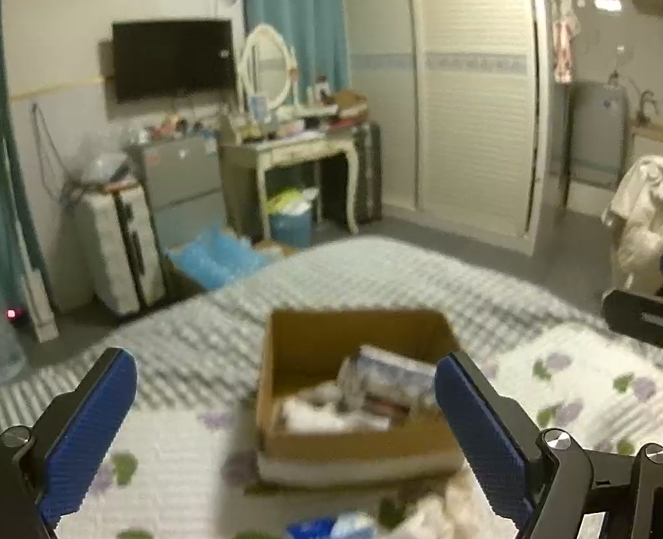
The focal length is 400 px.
(1) Ranking the spot at pixel (528,407) and the spot at pixel (302,139) by distance from the camera, which comes out farther? Use a full sentence.
Solution: As for the spot at pixel (528,407) and the spot at pixel (302,139), the farther away is the spot at pixel (302,139).
(2) What's the distance to the spot at pixel (48,179) from the camera position (m)? No need to be exact. Use a full sentence.
Solution: The distance between the lens and the spot at pixel (48,179) is 1.6m.
(3) Which of the spot at pixel (400,166) and the spot at pixel (200,525) is the camera farther from? Use a full sentence.
Solution: As for the spot at pixel (400,166) and the spot at pixel (200,525), the farther away is the spot at pixel (400,166).
(4) Given the spot at pixel (103,403) and the spot at pixel (226,55), return the one farther from the camera. Use a full sentence.
Solution: Depth comparison of the spot at pixel (103,403) and the spot at pixel (226,55): the farther is the spot at pixel (226,55).
(5) Distance of the spot at pixel (400,166) relative to the spot at pixel (48,179) (m)? No need to be exact. Use a full sentence.
Solution: Going straight from the spot at pixel (48,179) to the spot at pixel (400,166) covers 2.2m.
(6) what's the real distance the spot at pixel (528,407) to the spot at pixel (226,55)
(in m) No need to be exact. Use a full sentence.
Solution: distance from the spot at pixel (528,407) to the spot at pixel (226,55) is roughly 2.3m
